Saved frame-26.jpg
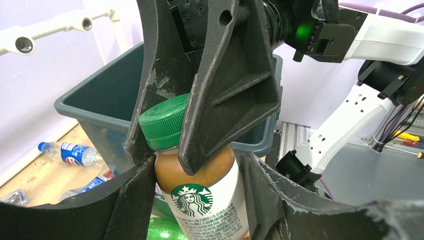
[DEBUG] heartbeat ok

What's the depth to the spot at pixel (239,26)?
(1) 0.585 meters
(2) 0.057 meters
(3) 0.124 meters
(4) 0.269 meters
(3)
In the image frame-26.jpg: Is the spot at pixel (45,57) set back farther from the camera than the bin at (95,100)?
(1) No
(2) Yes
(2)
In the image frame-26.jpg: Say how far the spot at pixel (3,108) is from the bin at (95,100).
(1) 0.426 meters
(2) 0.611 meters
(1)
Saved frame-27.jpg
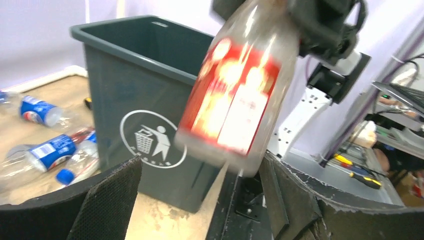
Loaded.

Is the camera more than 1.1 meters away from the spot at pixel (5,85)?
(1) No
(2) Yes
(1)
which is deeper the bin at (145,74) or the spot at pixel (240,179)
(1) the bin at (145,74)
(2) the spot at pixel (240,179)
(2)
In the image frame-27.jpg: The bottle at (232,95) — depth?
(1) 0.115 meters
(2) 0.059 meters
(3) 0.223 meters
(1)
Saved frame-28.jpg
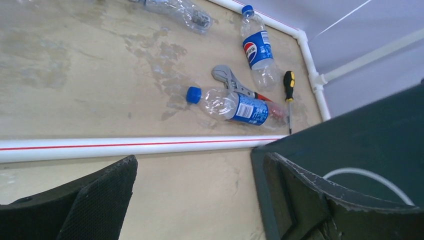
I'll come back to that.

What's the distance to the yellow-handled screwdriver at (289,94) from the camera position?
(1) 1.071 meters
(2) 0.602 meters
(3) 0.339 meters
(2)
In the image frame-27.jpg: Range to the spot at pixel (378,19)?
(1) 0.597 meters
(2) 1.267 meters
(1)
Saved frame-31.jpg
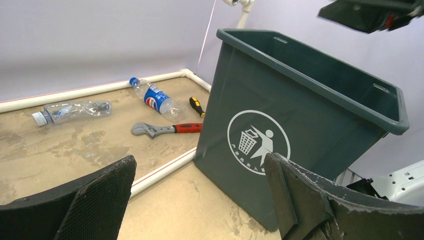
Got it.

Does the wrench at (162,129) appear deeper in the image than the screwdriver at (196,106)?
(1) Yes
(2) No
(2)
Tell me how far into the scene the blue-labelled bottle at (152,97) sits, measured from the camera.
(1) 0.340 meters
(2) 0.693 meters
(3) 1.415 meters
(2)
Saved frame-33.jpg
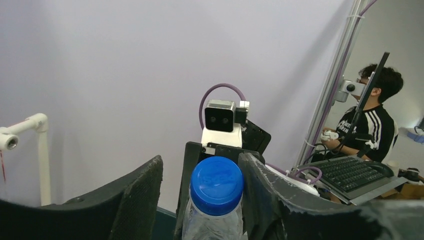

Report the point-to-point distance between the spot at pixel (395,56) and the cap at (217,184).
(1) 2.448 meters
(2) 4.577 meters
(1)
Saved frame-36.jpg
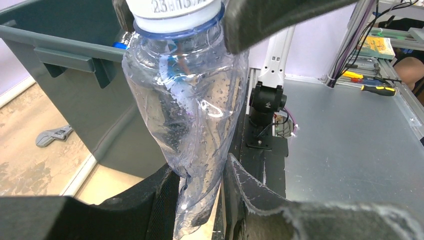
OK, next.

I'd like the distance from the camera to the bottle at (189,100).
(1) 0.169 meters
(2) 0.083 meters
(2)
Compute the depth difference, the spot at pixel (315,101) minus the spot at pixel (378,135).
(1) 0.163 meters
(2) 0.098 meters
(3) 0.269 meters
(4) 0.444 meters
(2)
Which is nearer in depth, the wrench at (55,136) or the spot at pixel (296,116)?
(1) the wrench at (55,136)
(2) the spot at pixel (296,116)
(1)
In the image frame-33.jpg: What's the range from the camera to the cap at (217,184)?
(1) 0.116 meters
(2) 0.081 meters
(1)
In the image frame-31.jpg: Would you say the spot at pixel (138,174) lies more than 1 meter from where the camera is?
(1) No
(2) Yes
(1)
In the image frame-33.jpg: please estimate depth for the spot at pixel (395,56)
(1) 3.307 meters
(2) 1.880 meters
(2)
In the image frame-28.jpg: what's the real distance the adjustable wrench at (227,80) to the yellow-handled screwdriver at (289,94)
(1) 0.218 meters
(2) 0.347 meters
(1)
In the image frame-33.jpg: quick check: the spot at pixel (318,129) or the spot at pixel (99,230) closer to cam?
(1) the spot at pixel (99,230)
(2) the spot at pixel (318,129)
(1)
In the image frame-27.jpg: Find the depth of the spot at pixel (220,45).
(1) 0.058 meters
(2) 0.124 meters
(2)
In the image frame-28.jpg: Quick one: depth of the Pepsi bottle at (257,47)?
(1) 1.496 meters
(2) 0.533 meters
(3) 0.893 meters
(2)
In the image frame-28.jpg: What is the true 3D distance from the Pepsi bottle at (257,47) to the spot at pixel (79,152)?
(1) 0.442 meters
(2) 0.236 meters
(1)
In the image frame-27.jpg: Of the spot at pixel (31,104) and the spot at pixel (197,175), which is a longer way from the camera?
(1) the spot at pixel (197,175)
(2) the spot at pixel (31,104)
(2)
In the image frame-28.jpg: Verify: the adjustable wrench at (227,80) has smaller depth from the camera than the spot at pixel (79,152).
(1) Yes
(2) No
(2)
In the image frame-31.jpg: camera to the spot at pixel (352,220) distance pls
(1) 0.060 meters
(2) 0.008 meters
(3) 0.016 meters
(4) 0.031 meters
(1)
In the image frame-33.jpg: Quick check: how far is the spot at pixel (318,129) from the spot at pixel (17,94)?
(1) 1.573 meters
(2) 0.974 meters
(2)
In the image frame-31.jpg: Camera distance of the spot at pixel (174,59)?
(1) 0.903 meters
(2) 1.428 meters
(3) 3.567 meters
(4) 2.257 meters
(1)
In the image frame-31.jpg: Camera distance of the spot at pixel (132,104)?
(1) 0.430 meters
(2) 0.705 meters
(2)
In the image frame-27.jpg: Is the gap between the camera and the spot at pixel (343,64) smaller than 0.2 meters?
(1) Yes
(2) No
(2)
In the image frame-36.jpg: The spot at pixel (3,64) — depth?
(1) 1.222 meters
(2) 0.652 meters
(2)
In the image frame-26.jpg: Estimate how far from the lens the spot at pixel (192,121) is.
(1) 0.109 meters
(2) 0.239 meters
(1)
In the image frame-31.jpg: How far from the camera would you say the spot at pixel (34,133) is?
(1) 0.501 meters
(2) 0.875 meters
(1)
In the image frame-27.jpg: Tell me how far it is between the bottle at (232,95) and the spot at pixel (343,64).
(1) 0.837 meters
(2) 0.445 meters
(2)
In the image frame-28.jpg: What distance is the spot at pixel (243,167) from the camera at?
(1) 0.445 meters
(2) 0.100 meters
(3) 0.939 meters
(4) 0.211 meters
(1)
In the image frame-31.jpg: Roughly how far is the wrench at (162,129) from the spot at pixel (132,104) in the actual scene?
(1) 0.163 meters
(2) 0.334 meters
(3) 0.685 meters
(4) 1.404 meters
(1)
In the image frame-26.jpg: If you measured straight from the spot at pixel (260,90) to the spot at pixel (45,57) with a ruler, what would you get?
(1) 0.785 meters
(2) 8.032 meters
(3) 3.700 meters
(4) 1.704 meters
(1)
